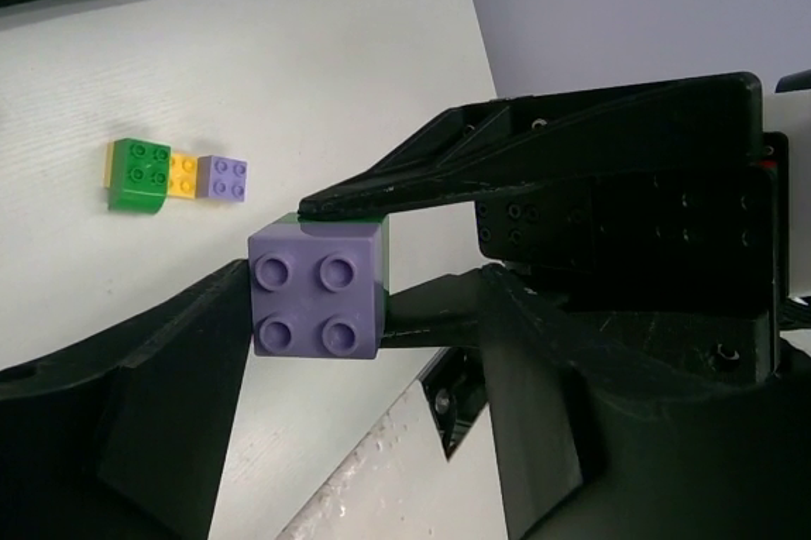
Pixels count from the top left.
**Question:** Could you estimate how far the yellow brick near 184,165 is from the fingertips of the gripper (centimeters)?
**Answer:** Approximately 29.7 cm.

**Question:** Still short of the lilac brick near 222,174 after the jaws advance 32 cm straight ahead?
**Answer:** no

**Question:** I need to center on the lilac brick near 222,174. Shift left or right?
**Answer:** The answer is left.

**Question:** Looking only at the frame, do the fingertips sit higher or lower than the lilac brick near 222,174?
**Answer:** In the frame, the fingertips appear lower than the lilac brick near 222,174.

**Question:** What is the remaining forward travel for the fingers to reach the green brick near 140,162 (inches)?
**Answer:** Approximately 6.7 in.

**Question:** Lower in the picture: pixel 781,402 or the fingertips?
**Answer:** In the picture, pixel 781,402 appears lower than the fingertips.

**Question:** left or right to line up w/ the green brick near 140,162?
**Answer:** Left.

